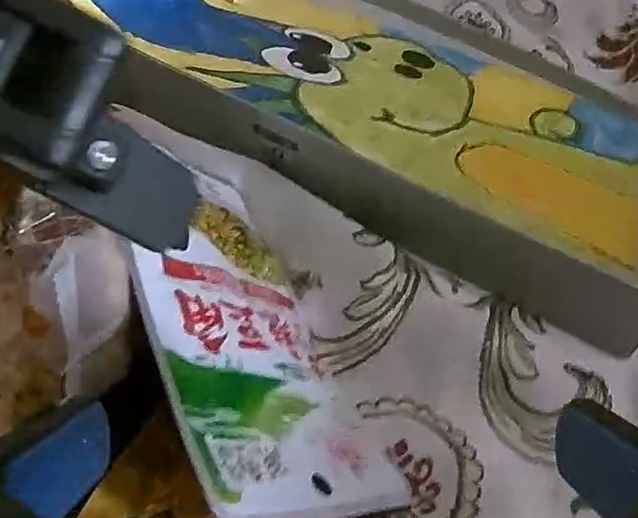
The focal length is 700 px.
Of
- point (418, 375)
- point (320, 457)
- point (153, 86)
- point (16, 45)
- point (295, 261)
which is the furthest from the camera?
point (153, 86)

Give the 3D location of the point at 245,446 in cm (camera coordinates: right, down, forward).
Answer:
(-1.9, 4.9, 17.9)

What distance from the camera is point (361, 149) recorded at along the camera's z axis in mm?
369

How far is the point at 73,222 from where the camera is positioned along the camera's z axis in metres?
0.180

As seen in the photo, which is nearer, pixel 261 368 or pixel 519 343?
pixel 261 368

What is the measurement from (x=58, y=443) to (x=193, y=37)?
367 mm

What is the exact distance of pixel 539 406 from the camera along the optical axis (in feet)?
0.833

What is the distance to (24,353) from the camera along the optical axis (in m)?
0.199

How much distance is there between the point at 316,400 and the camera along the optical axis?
0.218 meters

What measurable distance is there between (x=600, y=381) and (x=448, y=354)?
0.220 feet

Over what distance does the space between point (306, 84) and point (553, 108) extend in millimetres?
181

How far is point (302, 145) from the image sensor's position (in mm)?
298

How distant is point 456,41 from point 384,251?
285mm

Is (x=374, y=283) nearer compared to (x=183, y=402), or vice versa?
(x=183, y=402)

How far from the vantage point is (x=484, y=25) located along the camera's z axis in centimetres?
57.9

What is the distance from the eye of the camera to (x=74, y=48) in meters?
0.078

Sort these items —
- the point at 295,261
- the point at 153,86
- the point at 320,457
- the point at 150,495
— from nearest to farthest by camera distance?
the point at 150,495, the point at 320,457, the point at 295,261, the point at 153,86

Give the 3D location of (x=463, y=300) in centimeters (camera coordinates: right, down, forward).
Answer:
(5.7, 1.7, 27.3)

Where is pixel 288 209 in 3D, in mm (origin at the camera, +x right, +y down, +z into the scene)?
(-13, -21, 294)

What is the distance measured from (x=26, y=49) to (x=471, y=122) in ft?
1.270

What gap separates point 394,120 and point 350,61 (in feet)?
0.260

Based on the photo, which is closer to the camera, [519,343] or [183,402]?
[183,402]

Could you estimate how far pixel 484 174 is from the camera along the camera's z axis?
38.4 centimetres
